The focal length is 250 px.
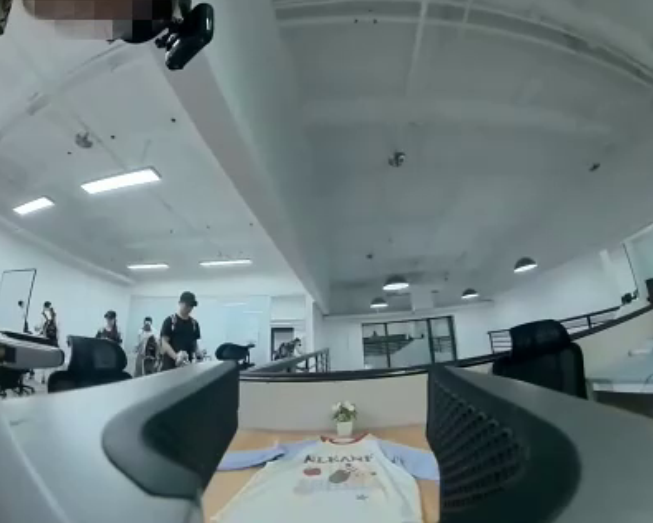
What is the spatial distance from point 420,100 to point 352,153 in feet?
3.59

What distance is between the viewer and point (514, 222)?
15.771ft

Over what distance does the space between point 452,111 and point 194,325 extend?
12.900ft

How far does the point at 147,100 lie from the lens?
2.15 meters

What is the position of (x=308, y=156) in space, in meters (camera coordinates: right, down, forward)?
(-0.243, -1.386, 3.137)

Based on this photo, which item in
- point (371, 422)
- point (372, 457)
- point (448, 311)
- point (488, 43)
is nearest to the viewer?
point (372, 457)

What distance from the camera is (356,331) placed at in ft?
21.77

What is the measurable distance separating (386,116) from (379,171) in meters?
0.95

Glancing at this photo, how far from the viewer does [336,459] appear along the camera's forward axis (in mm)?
739

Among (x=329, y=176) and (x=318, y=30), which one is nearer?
(x=318, y=30)

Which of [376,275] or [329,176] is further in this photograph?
[376,275]

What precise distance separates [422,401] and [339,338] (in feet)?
18.58

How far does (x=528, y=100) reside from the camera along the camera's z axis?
215.3cm

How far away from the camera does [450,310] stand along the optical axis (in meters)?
6.64

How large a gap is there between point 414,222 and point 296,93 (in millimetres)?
3379

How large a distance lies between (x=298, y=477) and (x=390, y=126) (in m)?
3.20

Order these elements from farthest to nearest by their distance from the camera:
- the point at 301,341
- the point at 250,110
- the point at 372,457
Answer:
the point at 301,341 > the point at 250,110 > the point at 372,457

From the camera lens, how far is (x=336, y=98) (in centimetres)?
235.4

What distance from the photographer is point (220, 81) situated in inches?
34.21

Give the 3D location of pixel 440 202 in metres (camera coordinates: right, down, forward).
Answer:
(2.048, -1.038, 4.179)

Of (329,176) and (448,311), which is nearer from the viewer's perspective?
(329,176)

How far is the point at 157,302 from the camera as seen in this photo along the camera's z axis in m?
5.58

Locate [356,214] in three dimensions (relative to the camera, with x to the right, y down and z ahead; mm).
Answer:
(541, -855, 4464)
